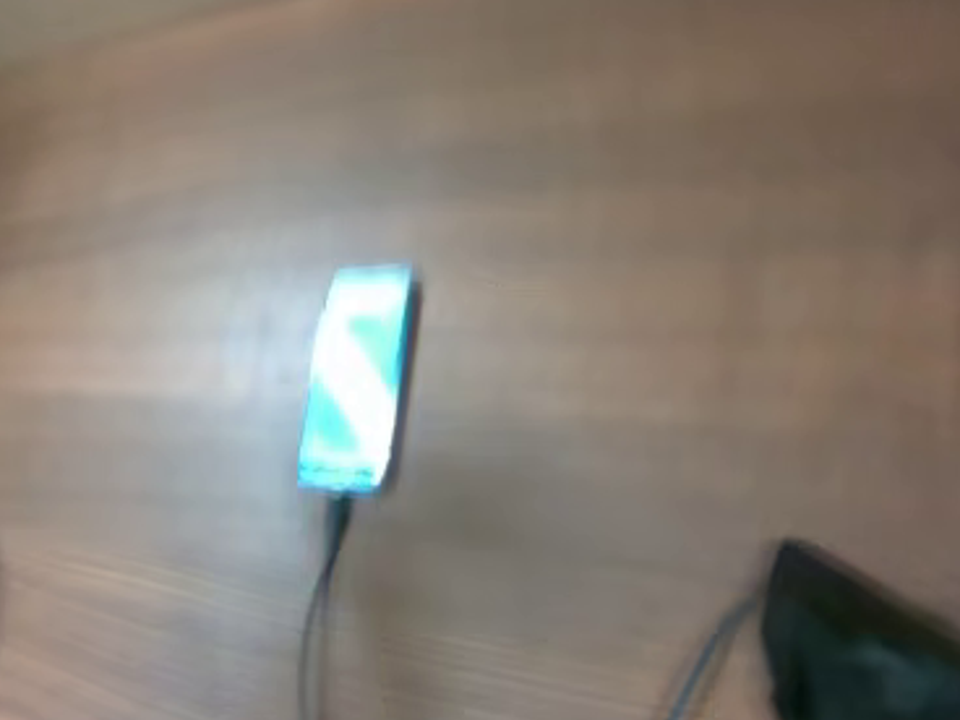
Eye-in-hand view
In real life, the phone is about 15.8 centimeters long.
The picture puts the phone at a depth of 59.2 centimeters.
